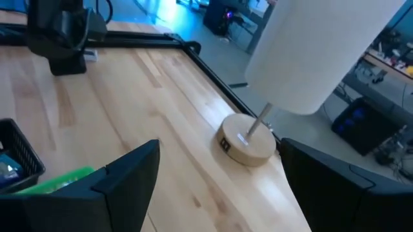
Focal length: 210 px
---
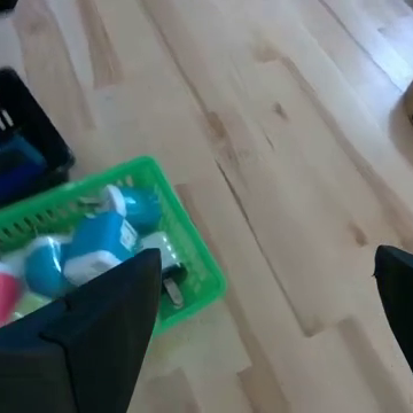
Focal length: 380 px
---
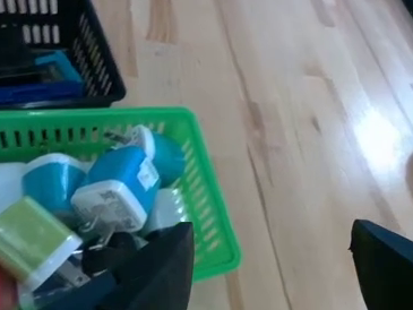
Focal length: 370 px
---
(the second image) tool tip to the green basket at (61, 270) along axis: 9.8 centimetres
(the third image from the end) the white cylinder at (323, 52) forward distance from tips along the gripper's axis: 21.4 centimetres
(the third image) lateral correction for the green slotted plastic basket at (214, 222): left by 3.0 centimetres
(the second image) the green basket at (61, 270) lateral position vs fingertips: left by 11.9 centimetres
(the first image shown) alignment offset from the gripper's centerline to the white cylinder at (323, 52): right by 15.6 centimetres / up by 3.4 centimetres
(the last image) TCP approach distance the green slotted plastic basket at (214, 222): 10.2 centimetres
